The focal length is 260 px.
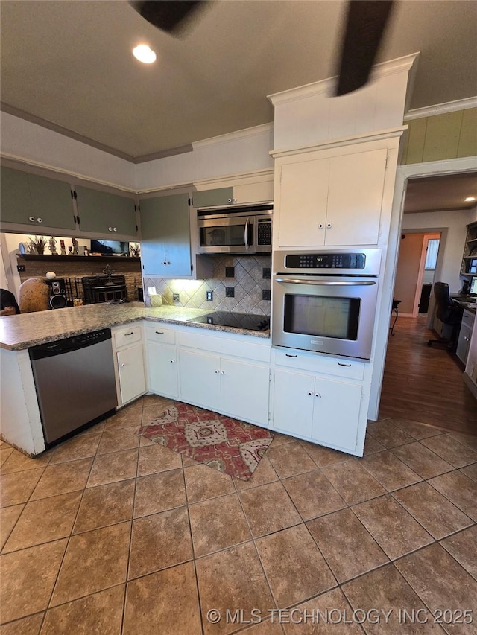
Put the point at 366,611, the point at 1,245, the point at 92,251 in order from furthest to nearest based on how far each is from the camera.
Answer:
the point at 92,251
the point at 1,245
the point at 366,611

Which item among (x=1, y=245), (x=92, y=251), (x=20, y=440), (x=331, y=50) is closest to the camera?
(x=331, y=50)

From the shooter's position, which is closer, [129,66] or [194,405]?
[129,66]

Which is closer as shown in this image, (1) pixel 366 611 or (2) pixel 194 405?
(1) pixel 366 611

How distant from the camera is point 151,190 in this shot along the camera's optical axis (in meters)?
2.84

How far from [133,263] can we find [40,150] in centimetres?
529

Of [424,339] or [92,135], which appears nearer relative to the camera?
[92,135]

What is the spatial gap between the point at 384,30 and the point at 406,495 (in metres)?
2.69

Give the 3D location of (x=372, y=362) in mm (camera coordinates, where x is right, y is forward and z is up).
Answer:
(939, 1810, -319)

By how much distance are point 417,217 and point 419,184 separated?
9.25 ft

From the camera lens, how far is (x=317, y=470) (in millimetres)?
1914

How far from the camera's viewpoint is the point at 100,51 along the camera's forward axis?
1.45 metres

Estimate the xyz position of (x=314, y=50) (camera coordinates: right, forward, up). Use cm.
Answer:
(42, 143, 148)

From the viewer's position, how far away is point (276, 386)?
2.17m

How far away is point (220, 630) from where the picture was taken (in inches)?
42.7

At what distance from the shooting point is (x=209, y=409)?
8.46 feet

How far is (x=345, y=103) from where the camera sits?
1658 millimetres

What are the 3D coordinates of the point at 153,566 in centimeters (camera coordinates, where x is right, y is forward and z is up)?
(-43, 131, -127)

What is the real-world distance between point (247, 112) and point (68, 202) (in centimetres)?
177

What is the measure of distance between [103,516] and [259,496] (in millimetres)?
969

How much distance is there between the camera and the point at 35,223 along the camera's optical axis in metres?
2.18

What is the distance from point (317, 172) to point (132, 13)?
4.13ft

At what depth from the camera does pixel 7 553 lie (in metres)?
1.37
